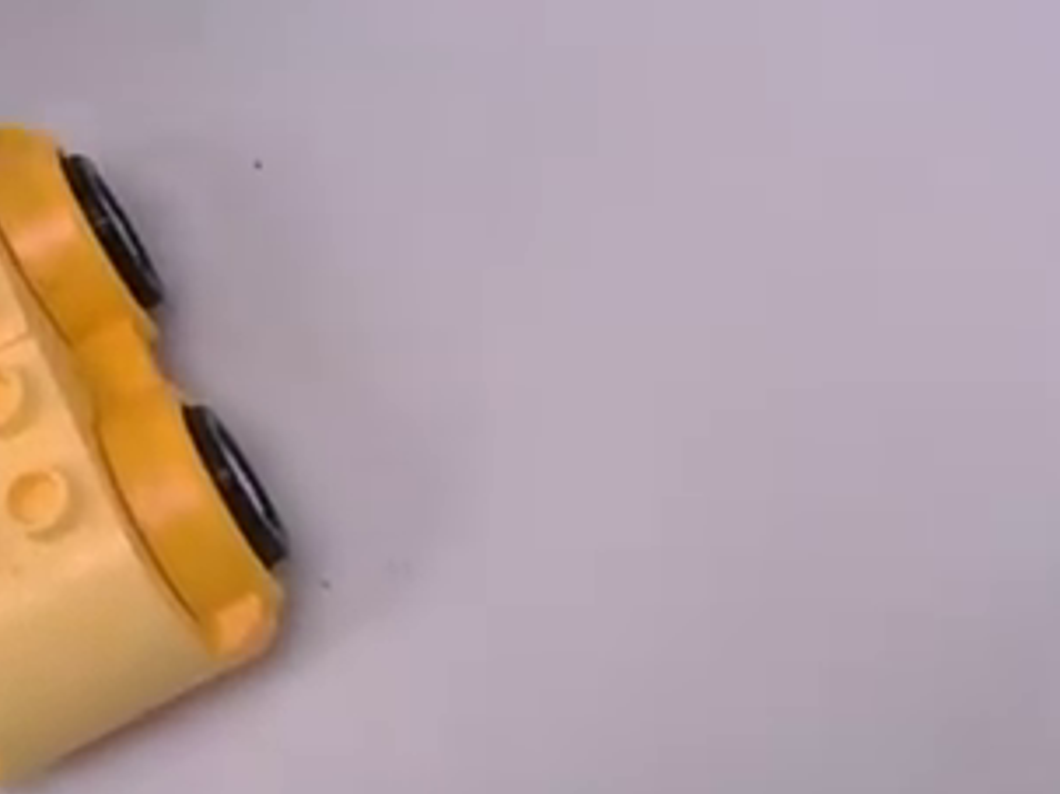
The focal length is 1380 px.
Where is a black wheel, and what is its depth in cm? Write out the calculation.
Position in the image: (229, 470)
Edges: (193, 407), (282, 562)
Size in the image = sqrt((282 - 193)**2 + (562 - 407)**2) = 179 px
Real size ~ 2.5 cm
Depth = focal length * real size / size in the image = 1380 * 2.5 / 179 = 19.3 cm
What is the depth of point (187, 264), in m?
0.229
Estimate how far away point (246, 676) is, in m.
0.208
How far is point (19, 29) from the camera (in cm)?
24.3
